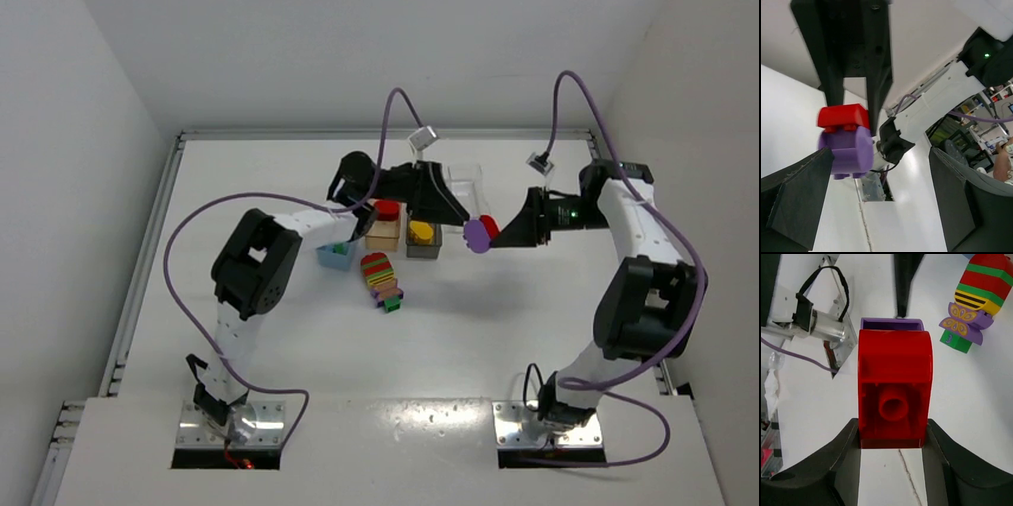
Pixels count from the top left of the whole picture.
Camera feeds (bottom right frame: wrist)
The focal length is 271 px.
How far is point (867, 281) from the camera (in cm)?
64.7
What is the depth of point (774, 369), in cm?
106.1
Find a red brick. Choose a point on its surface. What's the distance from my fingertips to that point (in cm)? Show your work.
Where the fingertips would meet: pixel (891, 427), depth ≈ 14.9 cm
Red brick: pixel (894, 388), depth ≈ 11.9 cm
Forward = object depth − fingertip depth = 11.9 − 14.9 = -3.0 cm
Right of the fingertips ≈ 0.2 cm
Down from the fingertips ≈ -2.1 cm
Distance = √(forward² + right² + down²) = √((-3.0)² + 0.2² + (-2.1)²) = 3.7 cm
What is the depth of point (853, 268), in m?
0.716
